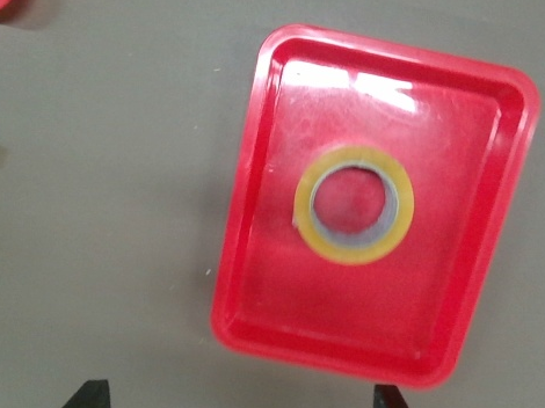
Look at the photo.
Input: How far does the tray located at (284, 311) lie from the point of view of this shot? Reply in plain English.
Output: The depth is 0.488m.
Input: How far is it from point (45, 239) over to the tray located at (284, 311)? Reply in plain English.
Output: About 0.273m.
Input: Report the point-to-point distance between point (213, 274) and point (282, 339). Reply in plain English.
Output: Around 0.103m, point to point.
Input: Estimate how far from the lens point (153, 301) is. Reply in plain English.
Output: 0.495m or so.
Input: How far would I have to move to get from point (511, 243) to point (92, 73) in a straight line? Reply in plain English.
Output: Estimated: 0.464m.
